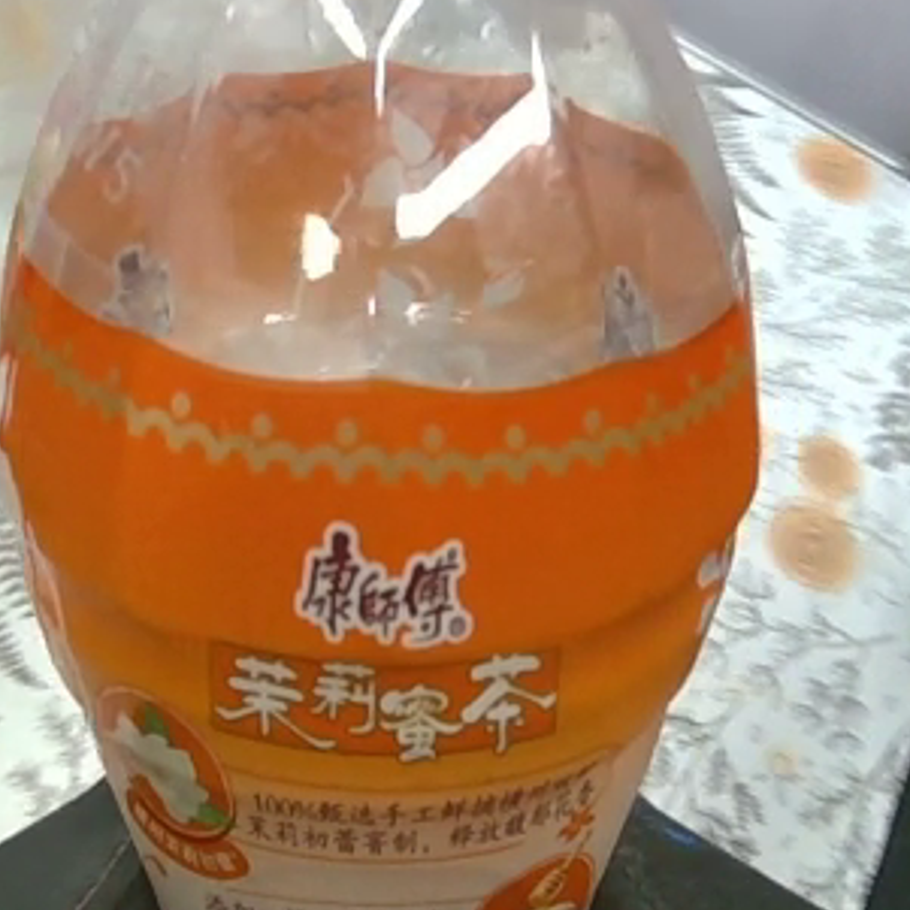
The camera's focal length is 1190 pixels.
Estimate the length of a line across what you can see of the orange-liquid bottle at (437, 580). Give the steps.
Actual size ≈ 4.7 cm
Edges: (28, 580), (724, 580)
Size in pixels = 724 − 28 = 696 px
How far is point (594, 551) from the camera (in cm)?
7.0
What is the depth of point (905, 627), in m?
0.47
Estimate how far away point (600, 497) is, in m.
0.07
